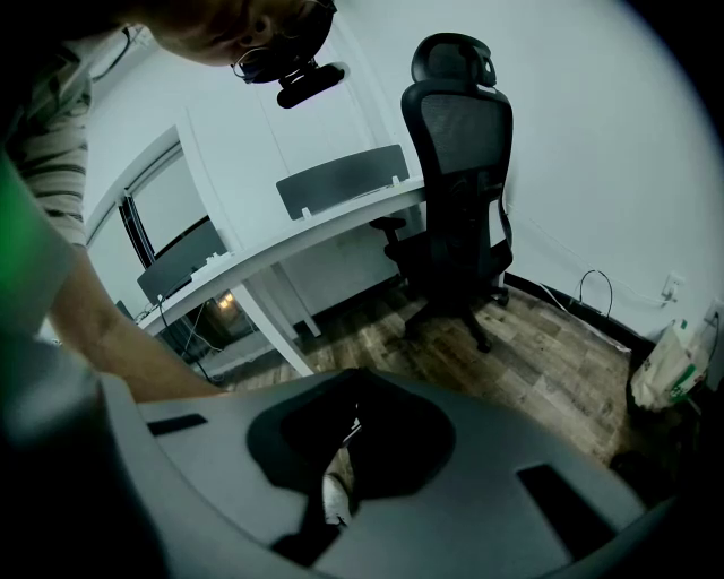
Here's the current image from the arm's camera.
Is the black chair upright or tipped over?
Upright.

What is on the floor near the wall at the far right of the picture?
It is a pale bag with some green printing on it.

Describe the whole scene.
This is a wide, fisheye view of a room with white walls and a wood-look floor. A long white table with dark divider panels runs along the wall, with a black office chair at its end. A person leans in from the upper left, and a large grey piece of equipment fills the foreground.

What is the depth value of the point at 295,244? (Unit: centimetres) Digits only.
45.9

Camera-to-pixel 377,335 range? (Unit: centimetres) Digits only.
104.9

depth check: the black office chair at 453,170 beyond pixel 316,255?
nope

